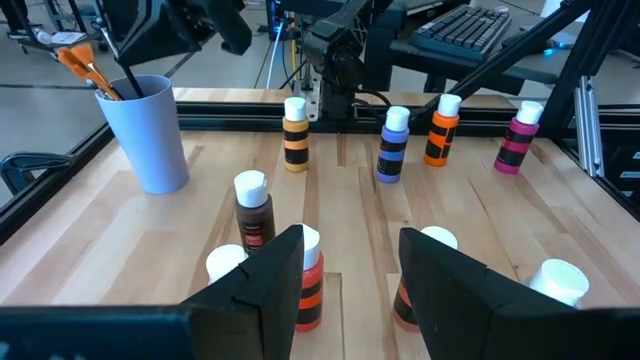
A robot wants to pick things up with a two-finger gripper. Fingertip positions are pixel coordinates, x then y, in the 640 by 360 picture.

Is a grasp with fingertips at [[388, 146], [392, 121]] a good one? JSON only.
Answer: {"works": true}

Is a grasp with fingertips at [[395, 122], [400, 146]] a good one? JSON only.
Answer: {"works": true}

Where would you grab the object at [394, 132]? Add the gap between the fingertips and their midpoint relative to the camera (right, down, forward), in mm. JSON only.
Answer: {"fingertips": [[371, 129], [419, 136]], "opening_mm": 60, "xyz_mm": [90, -62, 406]}

